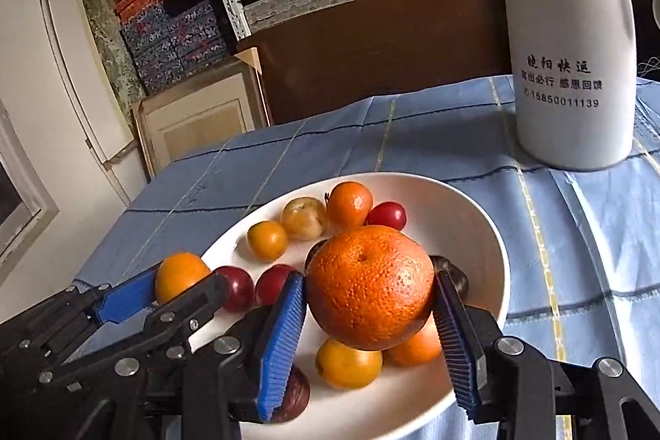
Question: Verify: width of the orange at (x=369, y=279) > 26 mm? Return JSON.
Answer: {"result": true}

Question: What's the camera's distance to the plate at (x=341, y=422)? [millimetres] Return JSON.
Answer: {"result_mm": 168}

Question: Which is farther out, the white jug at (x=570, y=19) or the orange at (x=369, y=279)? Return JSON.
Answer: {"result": "white jug"}

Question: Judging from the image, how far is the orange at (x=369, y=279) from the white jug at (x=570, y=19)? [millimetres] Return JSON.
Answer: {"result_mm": 272}

